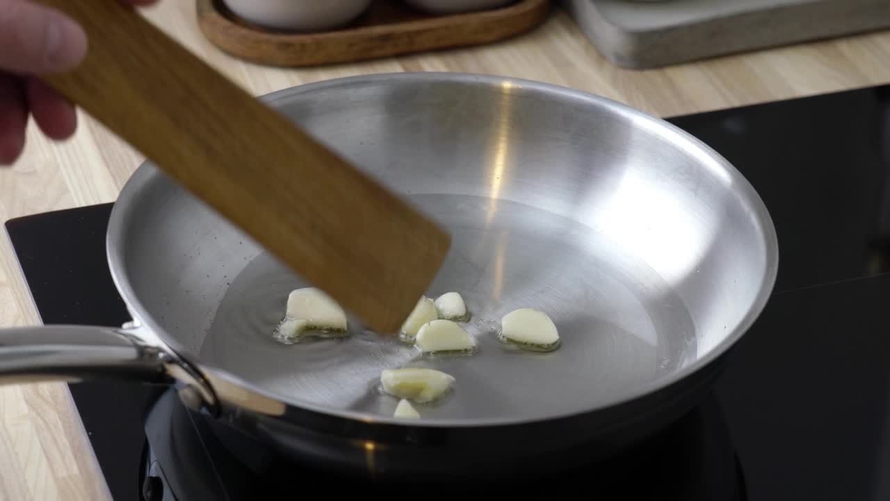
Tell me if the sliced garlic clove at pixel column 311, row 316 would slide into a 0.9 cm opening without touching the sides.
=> No
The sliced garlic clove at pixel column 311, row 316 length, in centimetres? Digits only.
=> 2.9
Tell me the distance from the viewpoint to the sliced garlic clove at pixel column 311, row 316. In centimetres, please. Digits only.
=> 70.9
